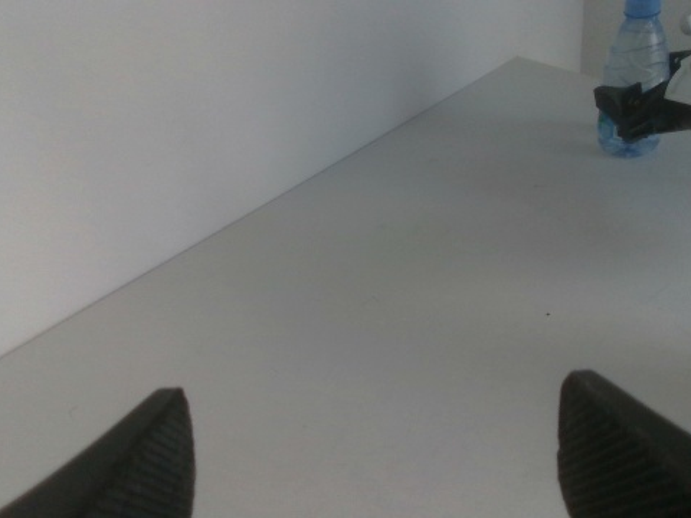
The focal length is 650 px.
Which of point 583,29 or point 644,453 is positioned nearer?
point 644,453

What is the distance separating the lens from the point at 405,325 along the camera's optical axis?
0.567 meters

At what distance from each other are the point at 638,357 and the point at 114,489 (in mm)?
483

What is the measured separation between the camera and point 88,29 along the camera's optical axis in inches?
21.29

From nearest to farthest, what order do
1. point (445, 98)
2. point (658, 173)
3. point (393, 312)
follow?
point (393, 312) < point (658, 173) < point (445, 98)

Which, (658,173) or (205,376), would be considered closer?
(205,376)

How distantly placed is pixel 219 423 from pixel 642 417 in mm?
472

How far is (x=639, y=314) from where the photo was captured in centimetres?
52.5

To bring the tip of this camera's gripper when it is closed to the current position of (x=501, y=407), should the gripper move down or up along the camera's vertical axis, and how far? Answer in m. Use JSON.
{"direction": "down", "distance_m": 0.082}

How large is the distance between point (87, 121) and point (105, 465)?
0.543 m

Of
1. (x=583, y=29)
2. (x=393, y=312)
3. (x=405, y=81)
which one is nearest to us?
(x=393, y=312)

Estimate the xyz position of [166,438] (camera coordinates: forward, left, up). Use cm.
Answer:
(10.3, 2.8, -2.8)

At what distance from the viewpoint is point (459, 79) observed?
83.9 centimetres

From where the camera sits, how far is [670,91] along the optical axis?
58.4 centimetres

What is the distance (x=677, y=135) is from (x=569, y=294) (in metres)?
0.268

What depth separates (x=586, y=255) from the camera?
58.8cm

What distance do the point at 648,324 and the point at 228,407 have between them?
0.347 m

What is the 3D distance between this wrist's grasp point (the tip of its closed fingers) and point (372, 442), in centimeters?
38.4

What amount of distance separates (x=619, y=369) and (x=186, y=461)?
0.446m

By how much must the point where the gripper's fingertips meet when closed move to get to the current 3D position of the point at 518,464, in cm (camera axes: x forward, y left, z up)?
(32.9, -11.2, -11.3)

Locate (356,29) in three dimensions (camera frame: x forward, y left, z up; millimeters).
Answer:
(701, -12, 246)

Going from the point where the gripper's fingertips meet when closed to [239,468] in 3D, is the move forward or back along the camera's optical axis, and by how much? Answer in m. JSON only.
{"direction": "forward", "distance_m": 0.375}

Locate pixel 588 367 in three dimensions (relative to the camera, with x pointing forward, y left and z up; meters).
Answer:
(0.496, -0.186, -0.084)

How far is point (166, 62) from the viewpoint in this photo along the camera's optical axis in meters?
0.594

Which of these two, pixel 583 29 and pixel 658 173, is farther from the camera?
pixel 583 29

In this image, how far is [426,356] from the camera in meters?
0.537

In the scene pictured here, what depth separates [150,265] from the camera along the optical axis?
0.685m
